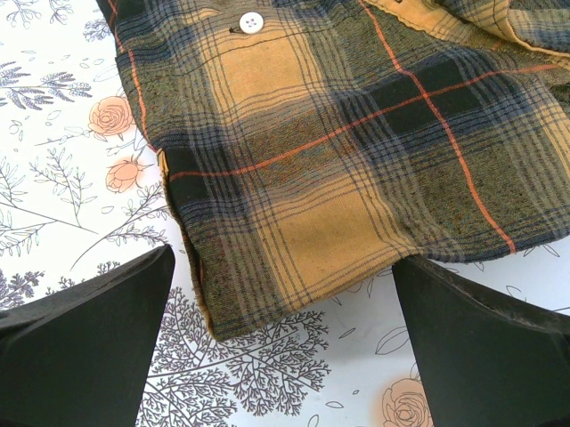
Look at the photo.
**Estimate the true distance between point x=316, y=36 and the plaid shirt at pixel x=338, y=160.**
0.074 metres

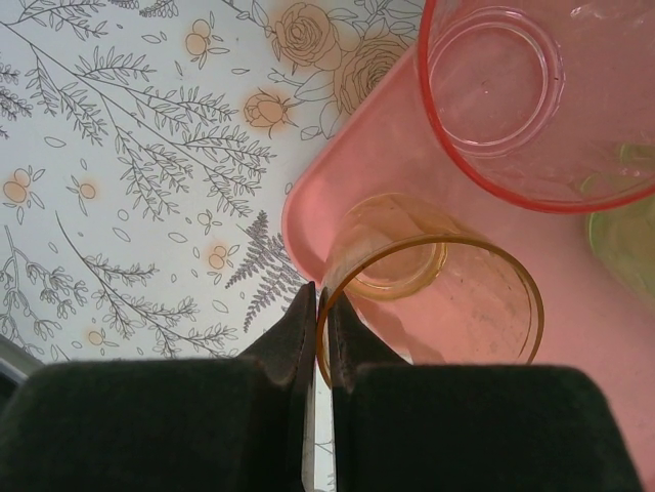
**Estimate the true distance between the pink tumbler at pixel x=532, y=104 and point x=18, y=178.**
0.267 metres

